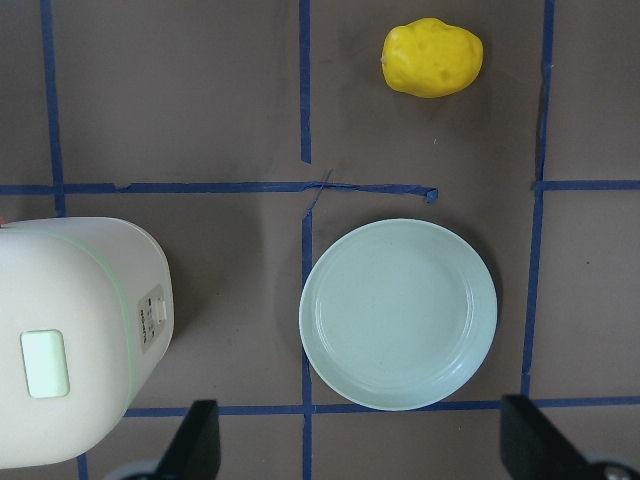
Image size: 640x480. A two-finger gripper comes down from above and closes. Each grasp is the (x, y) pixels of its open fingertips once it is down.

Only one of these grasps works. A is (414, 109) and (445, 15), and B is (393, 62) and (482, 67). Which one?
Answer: A

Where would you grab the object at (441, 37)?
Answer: [[415, 107], [441, 15]]

